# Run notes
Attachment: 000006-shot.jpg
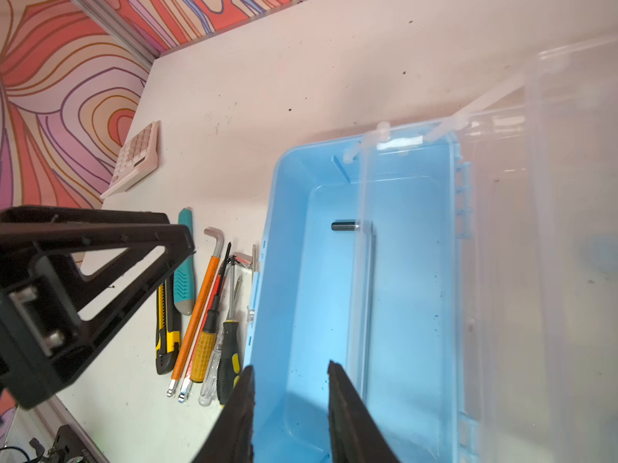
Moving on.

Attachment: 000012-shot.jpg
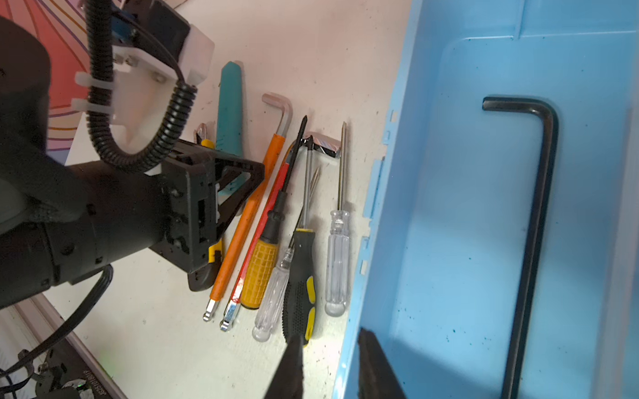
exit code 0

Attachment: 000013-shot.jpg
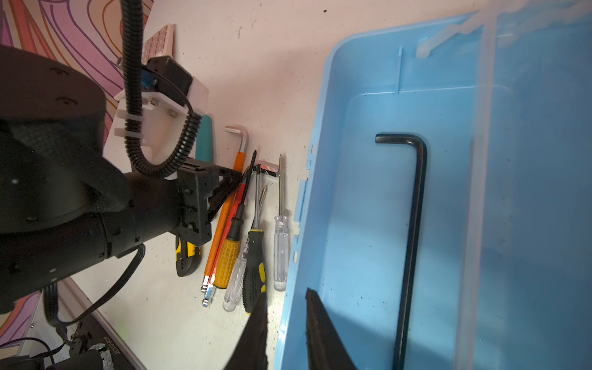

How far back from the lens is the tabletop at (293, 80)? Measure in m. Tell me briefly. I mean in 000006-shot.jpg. Depth: 0.385 metres.
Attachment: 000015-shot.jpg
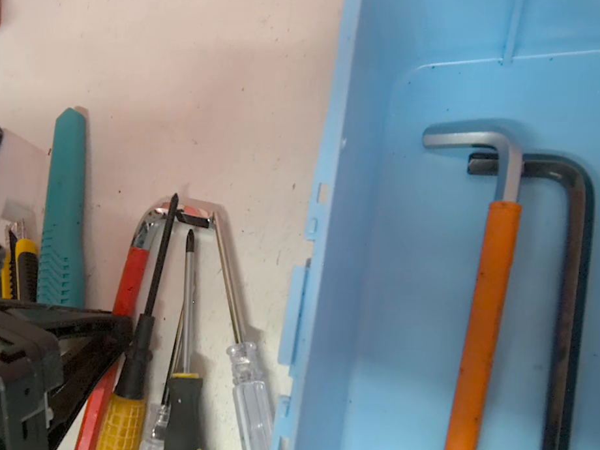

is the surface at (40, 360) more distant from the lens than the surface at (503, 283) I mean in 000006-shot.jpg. no
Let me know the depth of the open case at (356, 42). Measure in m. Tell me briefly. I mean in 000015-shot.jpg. Roughly 0.167 metres from the viewpoint.
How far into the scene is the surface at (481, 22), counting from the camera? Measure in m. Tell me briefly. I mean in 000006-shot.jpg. Depth: 0.286 metres.
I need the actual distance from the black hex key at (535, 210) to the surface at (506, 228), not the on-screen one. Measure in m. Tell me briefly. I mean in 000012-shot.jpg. About 0.020 metres, straight-line.
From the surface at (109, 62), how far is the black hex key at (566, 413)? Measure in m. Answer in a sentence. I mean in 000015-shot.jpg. They're about 0.320 metres apart.
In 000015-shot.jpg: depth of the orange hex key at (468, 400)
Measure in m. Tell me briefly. About 0.178 metres.
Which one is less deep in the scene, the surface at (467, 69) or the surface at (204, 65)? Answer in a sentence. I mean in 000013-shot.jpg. The nearer one is the surface at (467, 69).
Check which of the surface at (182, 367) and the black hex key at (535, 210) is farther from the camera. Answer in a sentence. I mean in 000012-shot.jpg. The surface at (182, 367) is more distant.
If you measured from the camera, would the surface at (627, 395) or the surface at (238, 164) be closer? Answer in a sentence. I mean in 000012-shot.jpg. The surface at (627, 395) is closer to the camera.
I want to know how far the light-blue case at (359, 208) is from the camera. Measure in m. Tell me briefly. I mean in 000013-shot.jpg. 0.209 metres, roughly.
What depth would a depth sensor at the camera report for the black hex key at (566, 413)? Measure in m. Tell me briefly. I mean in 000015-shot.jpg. Roughly 0.175 metres from the viewpoint.
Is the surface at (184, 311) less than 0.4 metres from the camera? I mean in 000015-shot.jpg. yes
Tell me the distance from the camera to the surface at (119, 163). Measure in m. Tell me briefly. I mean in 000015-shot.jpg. Estimated at 0.281 metres.
